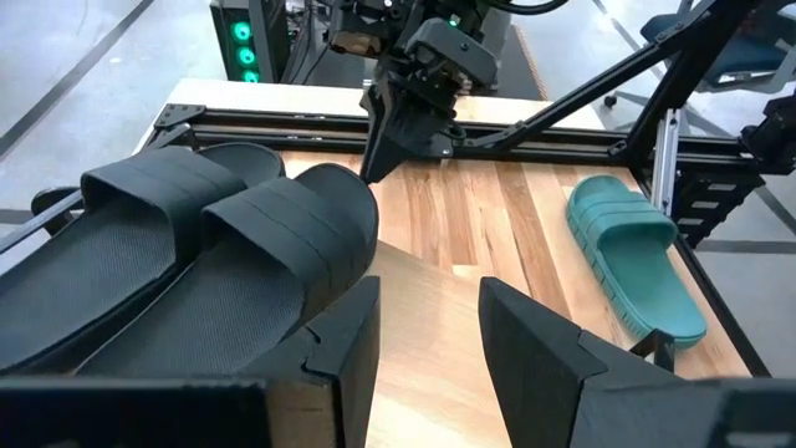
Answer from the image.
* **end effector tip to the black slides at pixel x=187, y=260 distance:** 21.6 cm
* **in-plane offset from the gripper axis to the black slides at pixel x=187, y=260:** 15.1 cm to the left; 5.5 cm down
